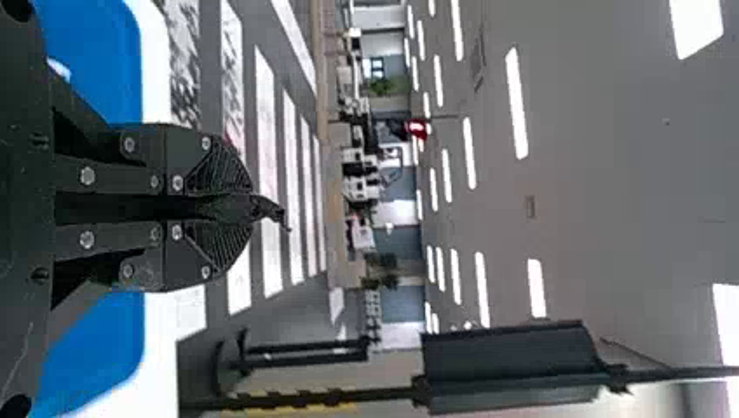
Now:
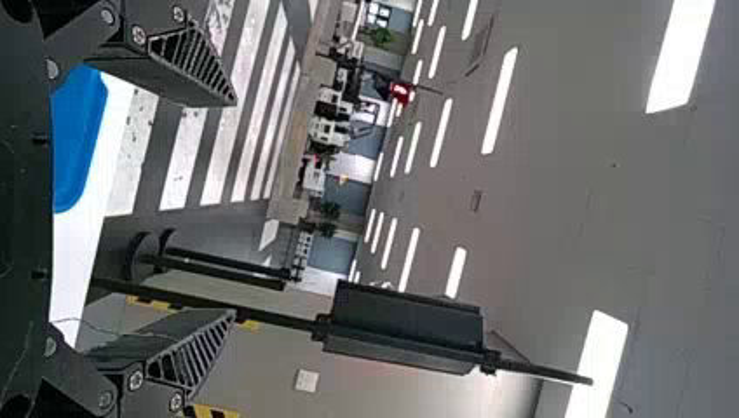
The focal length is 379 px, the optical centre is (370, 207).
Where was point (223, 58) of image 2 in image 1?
[248, 156]
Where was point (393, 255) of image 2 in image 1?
[463, 287]
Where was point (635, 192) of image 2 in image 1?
[704, 143]
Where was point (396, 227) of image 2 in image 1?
[457, 258]
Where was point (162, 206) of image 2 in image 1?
[232, 310]
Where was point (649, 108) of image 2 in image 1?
[682, 54]
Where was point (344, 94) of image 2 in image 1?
[365, 149]
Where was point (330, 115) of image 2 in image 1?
[358, 172]
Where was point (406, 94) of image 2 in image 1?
[423, 129]
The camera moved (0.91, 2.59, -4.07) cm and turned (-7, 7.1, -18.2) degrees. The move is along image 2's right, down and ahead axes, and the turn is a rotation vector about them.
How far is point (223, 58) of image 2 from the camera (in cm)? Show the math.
Same point in image 1: (248, 156)
Lens distortion: small
Corrected for the turn = (248, 156) rotated by (7, -7.1, 18.2) degrees = (222, 58)
Disparity in x = 222 − 223 = -1 px, too small to triangulate
Estimated depth ≈ 267.9 cm
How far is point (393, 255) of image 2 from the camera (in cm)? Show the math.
Same point in image 1: (463, 287)
Lens distortion: small
Corrected for the turn = (463, 287) rotated by (7, -7.1, 18.2) degrees = (393, 256)
Disparity in y = 256 − 255 = 1 px, too small to triangulate
Estimated depth ≈ 749.8 cm
